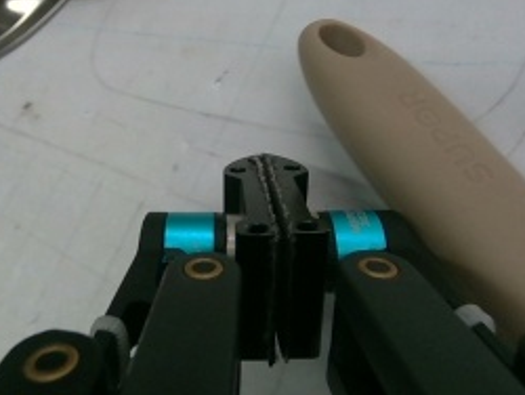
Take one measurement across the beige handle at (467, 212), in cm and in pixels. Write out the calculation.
Actual size: about 1.8 cm
Edge pixels: (431, 246), (514, 171)
Size in the image = sqrt((514 - 431)^2 + (246 - 171)^2) = 112 px
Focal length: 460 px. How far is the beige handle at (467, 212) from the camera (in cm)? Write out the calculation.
Depth = focal length * actual size / size in the image = 460 * 1.8 / 112 = 7.4 cm
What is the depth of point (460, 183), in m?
0.070
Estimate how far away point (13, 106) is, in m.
0.188
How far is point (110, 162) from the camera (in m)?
0.148
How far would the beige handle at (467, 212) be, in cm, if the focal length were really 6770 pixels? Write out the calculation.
Depth = focal length * actual size / size in the image = 6770 * 1.8 / 112 = 108.8 cm
